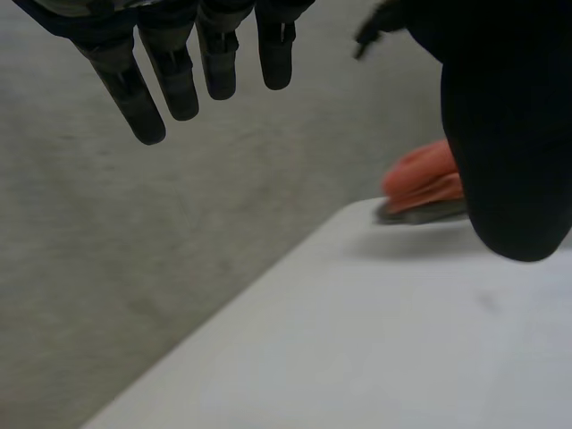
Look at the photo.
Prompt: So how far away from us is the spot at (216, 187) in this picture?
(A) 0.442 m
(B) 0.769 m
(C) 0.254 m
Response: B

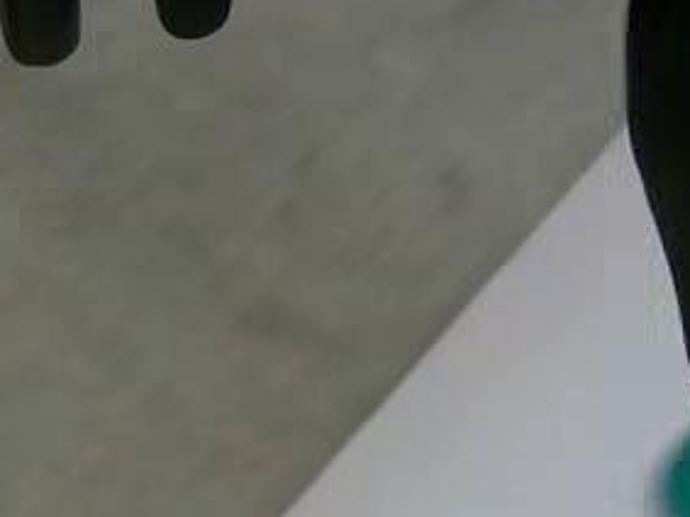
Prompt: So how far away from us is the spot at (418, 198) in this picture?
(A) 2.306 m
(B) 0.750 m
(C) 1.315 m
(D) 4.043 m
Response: B

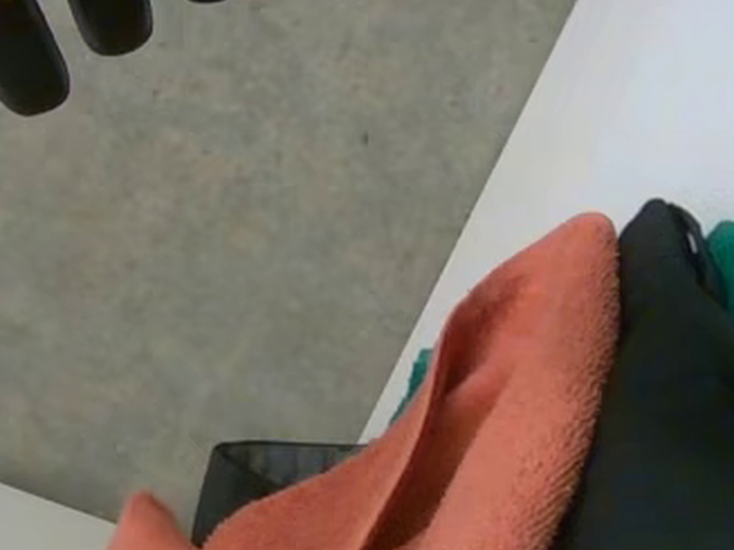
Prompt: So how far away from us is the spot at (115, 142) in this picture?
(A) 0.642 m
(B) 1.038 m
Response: A

